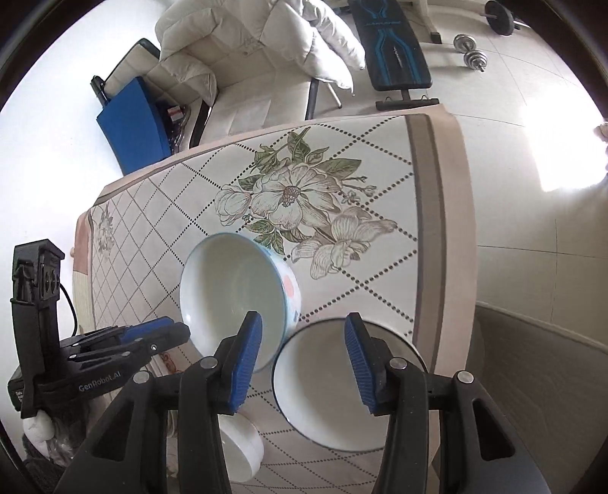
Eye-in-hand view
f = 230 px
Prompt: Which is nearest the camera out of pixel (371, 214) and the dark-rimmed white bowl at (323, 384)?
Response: The dark-rimmed white bowl at (323, 384).

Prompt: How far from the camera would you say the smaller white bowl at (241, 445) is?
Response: 18.3 cm.

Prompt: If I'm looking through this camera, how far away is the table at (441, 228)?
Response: 16.8 cm.

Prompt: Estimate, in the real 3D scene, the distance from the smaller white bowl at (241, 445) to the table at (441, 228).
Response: 28.5 cm.

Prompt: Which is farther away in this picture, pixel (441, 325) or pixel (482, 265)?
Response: Pixel (482, 265).

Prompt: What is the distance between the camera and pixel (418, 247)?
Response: 17.7 cm.

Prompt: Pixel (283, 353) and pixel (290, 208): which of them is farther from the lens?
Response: Pixel (290, 208).

